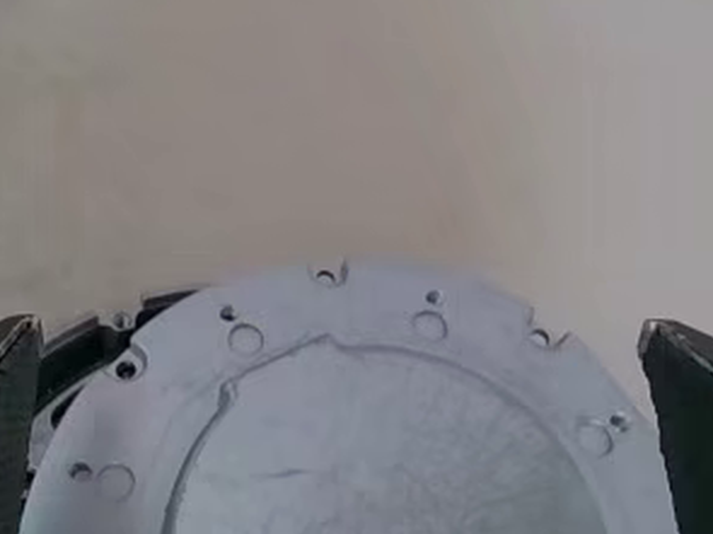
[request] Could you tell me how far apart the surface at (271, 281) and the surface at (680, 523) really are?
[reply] approx. 49 mm
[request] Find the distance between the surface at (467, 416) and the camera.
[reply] approx. 104 mm
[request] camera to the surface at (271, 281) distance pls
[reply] approx. 112 mm
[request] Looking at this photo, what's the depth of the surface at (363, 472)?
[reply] approx. 100 mm
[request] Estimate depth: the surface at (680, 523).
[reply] approx. 97 mm
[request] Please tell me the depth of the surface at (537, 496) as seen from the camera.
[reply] approx. 102 mm
